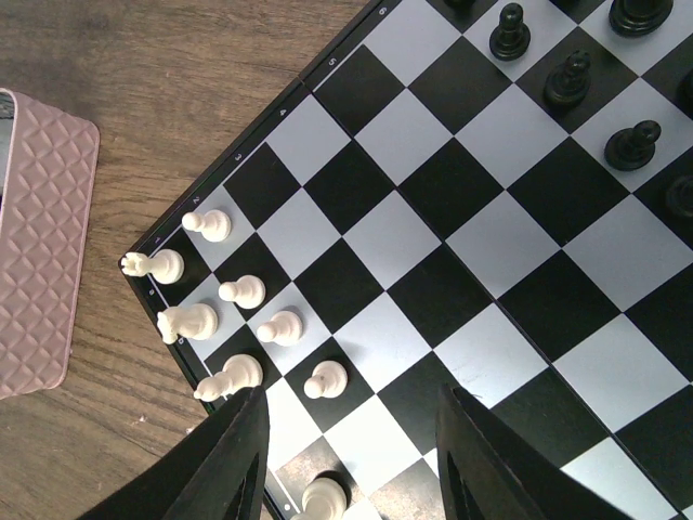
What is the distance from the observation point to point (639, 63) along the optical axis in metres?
0.158

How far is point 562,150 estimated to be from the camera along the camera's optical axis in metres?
0.165

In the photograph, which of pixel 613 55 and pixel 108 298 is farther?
pixel 108 298

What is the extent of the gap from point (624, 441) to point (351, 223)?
0.135m

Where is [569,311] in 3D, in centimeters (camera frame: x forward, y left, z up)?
(16.1, -8.6, -2.0)

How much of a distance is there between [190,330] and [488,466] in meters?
0.164

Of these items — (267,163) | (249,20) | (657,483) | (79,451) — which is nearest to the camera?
(657,483)

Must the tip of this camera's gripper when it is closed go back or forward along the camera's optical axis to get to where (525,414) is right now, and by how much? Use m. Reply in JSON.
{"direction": "forward", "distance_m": 0.068}

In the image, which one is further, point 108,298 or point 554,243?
point 108,298

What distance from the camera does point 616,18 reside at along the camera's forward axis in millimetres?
159

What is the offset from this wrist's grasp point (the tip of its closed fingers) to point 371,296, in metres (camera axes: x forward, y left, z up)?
(0.091, -0.010, 0.018)

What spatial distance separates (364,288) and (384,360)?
0.032 m

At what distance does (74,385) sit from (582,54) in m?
0.313

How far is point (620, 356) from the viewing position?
0.155 m

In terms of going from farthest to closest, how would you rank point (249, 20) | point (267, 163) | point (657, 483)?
point (249, 20) → point (267, 163) → point (657, 483)

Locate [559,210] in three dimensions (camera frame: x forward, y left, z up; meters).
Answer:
(0.164, -0.084, 0.019)

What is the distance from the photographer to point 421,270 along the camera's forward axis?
0.179 metres

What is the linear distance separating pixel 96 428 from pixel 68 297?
0.081 m

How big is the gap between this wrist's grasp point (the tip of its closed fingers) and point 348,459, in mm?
104

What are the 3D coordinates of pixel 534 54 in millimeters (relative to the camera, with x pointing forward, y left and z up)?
(171, -77, 84)

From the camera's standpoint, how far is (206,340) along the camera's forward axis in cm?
21.1

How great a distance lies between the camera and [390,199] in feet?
0.610

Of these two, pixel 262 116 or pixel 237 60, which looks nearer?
pixel 262 116

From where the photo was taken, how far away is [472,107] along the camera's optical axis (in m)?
0.177

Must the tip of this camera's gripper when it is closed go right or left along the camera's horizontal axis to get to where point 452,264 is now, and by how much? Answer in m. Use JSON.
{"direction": "right", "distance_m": 0.043}

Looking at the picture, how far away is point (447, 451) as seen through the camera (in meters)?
0.085

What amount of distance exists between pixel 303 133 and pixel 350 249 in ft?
0.200
